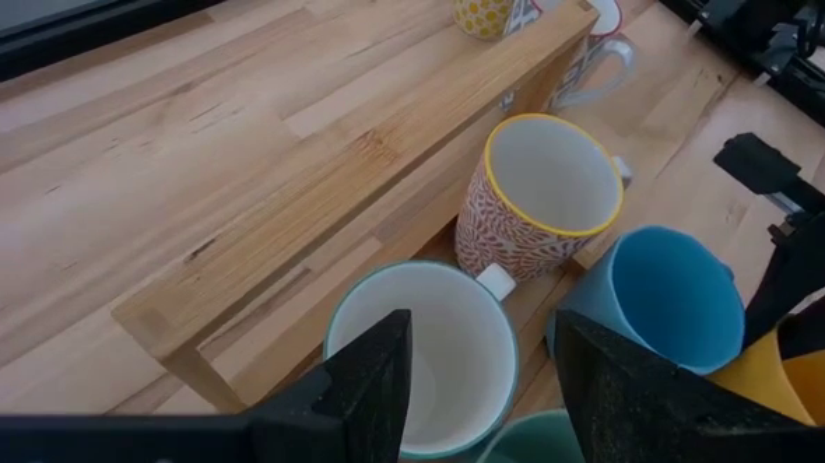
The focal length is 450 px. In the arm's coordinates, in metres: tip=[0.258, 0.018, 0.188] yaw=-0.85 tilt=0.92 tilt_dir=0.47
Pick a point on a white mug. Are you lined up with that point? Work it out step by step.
White mug: pixel (463, 333)
Where the gripper would land if it went straight down: (368, 447)
Gap right in the picture ≈ 0.027 m
Gap up in the picture ≈ 0.039 m
Picture right, in the arm's axes = (cos(yaw), sin(yaw)) = (cos(-0.85), sin(-0.85)) = (0.660, -0.751)
Picture up, in the arm's axes = (-sin(yaw), cos(yaw)) = (0.751, 0.660)
Move = gap right * picture right + gap up * picture up = 0.027 * (0.660, -0.751) + 0.039 * (0.751, 0.660) = (0.047, 0.005) m
New position = tip + move = (0.258, 0.018) + (0.047, 0.005) = (0.305, 0.023) m
Length of the move = sqrt(0.047^2 + 0.005^2) = 0.047 m
Lined up (within 0.02 m)? 0.047 >= 0.02, so no
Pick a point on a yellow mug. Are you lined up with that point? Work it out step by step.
Yellow mug: pixel (814, 386)
Where the gripper would land if it went straight down: (368, 447)
Gap right in the picture ≈ 0.252 m
Gap up in the picture ≈ 0.030 m
Picture right, in the arm's axes = (cos(yaw), sin(yaw)) = (cos(-0.85), sin(-0.85)) = (0.660, -0.751)
Picture up, in the arm's axes = (-sin(yaw), cos(yaw)) = (0.751, 0.660)
Move = gap right * picture right + gap up * picture up = 0.252 * (0.660, -0.751) + 0.030 * (0.751, 0.660) = (0.189, -0.169) m
New position = tip + move = (0.258, 0.018) + (0.189, -0.169) = (0.447, -0.151) m
Length of the move = sqrt(0.189^2 + (-0.169)^2) = 0.254 m
Lined up (within 0.02 m)? 0.254 >= 0.02, so no
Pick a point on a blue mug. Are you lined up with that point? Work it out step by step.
Blue mug: pixel (659, 293)
Where the gripper would land if it went straight down: (368, 447)
Gap right in the picture ≈ 0.178 m
Gap up in the picture ≈ 0.095 m
Picture right, in the arm's axes = (cos(yaw), sin(yaw)) = (cos(-0.85), sin(-0.85)) = (0.660, -0.751)
Picture up, in the arm's axes = (-sin(yaw), cos(yaw)) = (0.751, 0.660)
Move = gap right * picture right + gap up * picture up = 0.178 * (0.660, -0.751) + 0.095 * (0.751, 0.660) = (0.189, -0.071) m
New position = tip + move = (0.258, 0.018) + (0.189, -0.071) = (0.447, -0.053) m
Length of the move = sqrt(0.189^2 + (-0.071)^2) = 0.202 m
Lined up (within 0.02 m)? 0.202 >= 0.02, so no
